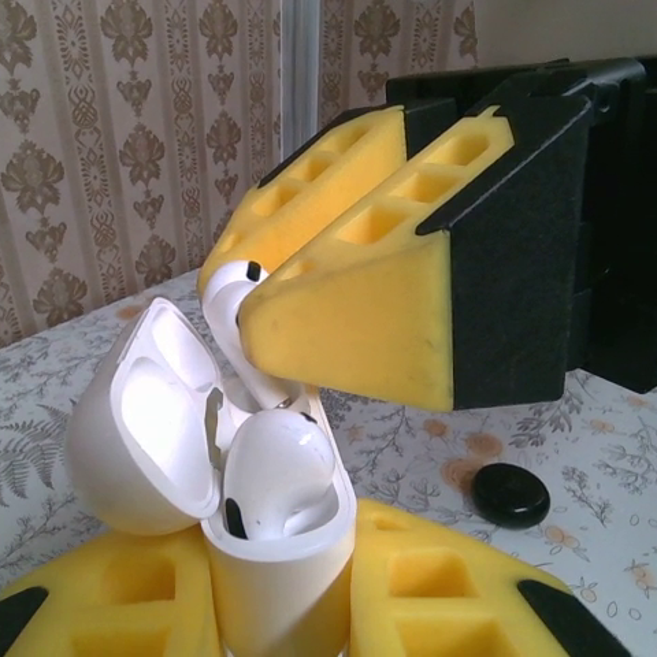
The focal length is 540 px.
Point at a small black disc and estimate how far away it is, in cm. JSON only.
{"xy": [512, 497], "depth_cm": 34.3}
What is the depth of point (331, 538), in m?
0.065
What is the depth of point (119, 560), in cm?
6.8
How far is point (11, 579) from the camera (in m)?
0.315
